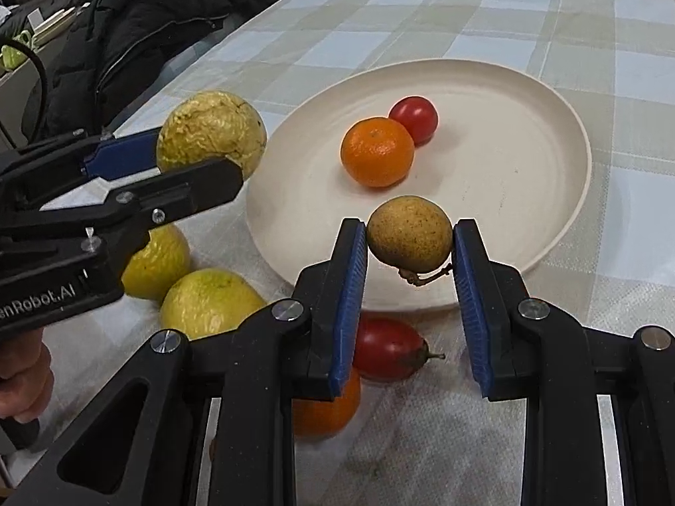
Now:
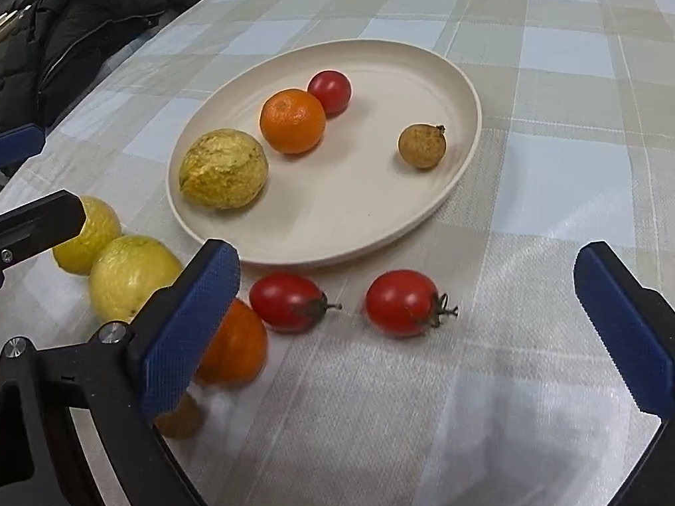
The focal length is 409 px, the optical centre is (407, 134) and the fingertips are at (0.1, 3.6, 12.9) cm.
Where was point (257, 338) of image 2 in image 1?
[350, 388]
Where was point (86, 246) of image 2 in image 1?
[151, 270]
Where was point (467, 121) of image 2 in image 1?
[573, 153]
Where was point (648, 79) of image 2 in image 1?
out of view
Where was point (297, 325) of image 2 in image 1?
[395, 374]
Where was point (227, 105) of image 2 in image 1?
[309, 123]
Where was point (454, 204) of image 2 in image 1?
[560, 245]
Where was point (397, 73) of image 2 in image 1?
[494, 97]
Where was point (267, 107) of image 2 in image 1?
[351, 136]
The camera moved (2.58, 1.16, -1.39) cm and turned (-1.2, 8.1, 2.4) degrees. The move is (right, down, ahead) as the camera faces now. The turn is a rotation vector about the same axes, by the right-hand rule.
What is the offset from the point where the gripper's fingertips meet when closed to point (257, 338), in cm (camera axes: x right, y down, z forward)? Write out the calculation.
Match in image 1: (350, 388)
Lens distortion: too large to triangulate
Depth ≈ 14.1 cm
Right of the camera ≈ -6.0 cm
Down from the camera ≈ 8.2 cm
Offset = (right, down, depth) - fingertips = (-6.0, 8.2, 14.1) - (0.1, 3.6, 12.9) = (-6.1, 4.6, 1.2) cm
Would the fingertips close on that exact spot? no
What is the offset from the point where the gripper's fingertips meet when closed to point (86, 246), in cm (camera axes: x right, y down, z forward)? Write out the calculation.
Match in image 1: (151, 270)
Lens distortion: noticeable, but triangulation still works here
Corrected for the turn = (151, 270) rotated by (1.2, -8.1, -2.4) degrees = (71, 287)
Parallax in y = 287 - 246 = 41 px
Pixels from centre = 287 - 134 = 153 px
Depth = (focal length × move down - pixels from centre × move ahead) / parallax = (409 × 1.16 - 153 × (-1.39)) / 41 = (474.44 - (-212.67)) / 41 = 687.11 / 41 = 16.8 cm
Right of the camera ≈ -17.8 cm
Down from the camera ≈ 6.2 cm
Offset = (right, down, depth) - fingertips = (-17.8, 6.2, 16.8) - (0.1, 3.6, 12.9) = (-17.9, 2.6, 3.9) cm
Would the fingertips close on that exact spot? no
